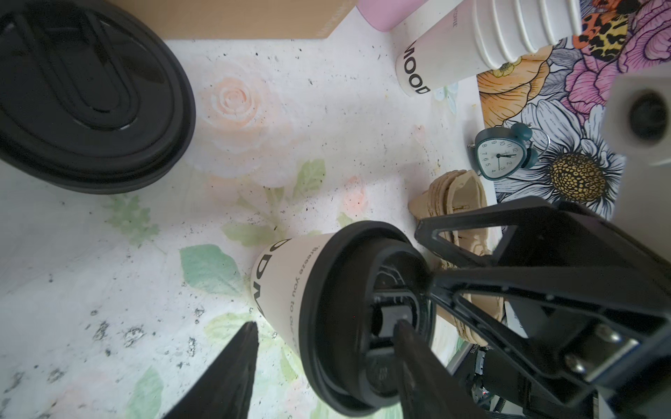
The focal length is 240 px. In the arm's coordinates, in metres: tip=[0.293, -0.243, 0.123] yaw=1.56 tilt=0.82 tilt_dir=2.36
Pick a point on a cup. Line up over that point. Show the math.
Cup: at (336, 285)
Spot straight below the gripper: (310, 324)
Offset right in the image ~ 0.011 m
Offset up in the image ~ 0.015 m
Image right, in the arm's axes = (cos(yaw), sin(yaw)) = (cos(1.56), sin(1.56)) = (0.011, 1.000)
Image up, in the arm's axes = (-sin(yaw), cos(yaw)) = (-1.000, 0.011)
Move = offset right * image right + offset up * image up = 0.011 * (0.011, 1.000) + 0.015 * (-1.000, 0.011) = (-0.015, 0.011) m
New position = tip + move = (0.293, -0.243) + (-0.015, 0.011) = (0.278, -0.232) m
Distance to move = sqrt((-0.015)**2 + 0.011**2) = 0.019 m
Lined up before moving (within 0.02 m)? 0.019 < 0.02, so yes
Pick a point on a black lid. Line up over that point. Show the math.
Black lid: at (99, 108)
Spot straight below the gripper: (310, 324)
Offset right in the image ~ -0.080 m
Offset up in the image ~ 0.090 m
Image right, in the arm's axes = (cos(yaw), sin(yaw)) = (cos(1.56), sin(1.56)) = (0.011, 1.000)
Image up, in the arm's axes = (-sin(yaw), cos(yaw)) = (-1.000, 0.011)
Move = offset right * image right + offset up * image up = -0.080 * (0.011, 1.000) + 0.090 * (-1.000, 0.011) = (-0.091, -0.079) m
New position = tip + move = (0.293, -0.243) + (-0.091, -0.079) = (0.202, -0.322) m
Distance to move = sqrt((-0.091)**2 + (-0.079)**2) = 0.121 m
Lined up before moving (within 0.02 m)? 0.121 >= 0.02, so no
